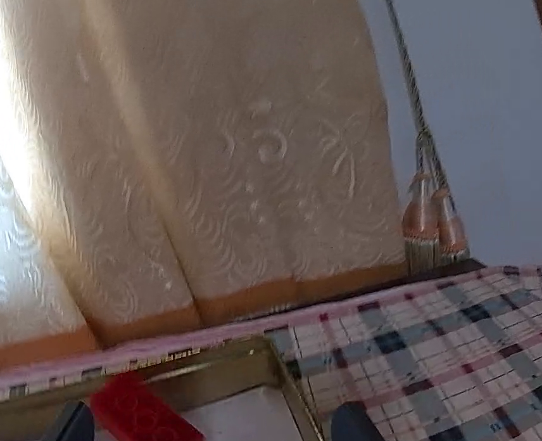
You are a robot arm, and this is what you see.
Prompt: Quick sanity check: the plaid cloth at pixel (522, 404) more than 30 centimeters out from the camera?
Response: nope

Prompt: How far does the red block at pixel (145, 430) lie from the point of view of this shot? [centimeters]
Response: 17.5 centimeters from the camera.

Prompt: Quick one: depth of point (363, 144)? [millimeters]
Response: That's 323 millimeters.

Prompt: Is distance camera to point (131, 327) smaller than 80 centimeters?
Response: yep

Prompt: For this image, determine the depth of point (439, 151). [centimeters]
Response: Somewhere near 39.6 centimeters.

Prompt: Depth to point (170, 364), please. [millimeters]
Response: 224 millimeters or so.

